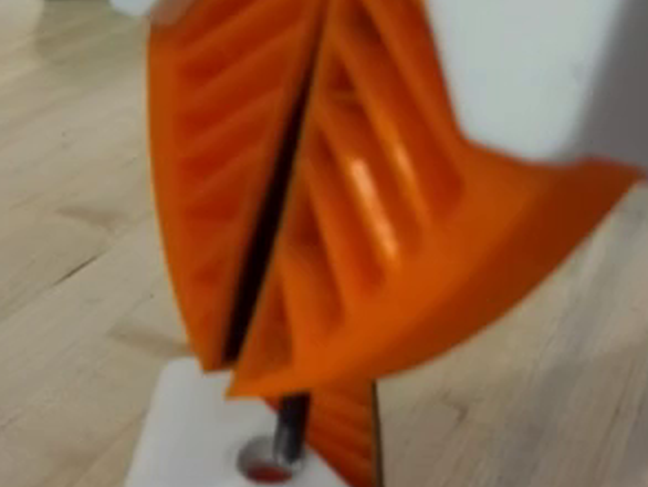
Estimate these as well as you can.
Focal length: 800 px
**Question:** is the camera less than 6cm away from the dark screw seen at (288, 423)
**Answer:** no

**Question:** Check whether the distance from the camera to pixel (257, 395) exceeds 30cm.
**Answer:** no

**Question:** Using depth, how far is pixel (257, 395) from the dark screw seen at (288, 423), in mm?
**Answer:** 7mm or so.

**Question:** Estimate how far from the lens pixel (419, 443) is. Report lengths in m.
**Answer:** Looks like 0.347m.

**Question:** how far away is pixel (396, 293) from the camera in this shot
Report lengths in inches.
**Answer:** It's roughly 4.4in from the lens.

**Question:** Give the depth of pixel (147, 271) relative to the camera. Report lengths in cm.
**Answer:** Approximately 42.7cm.

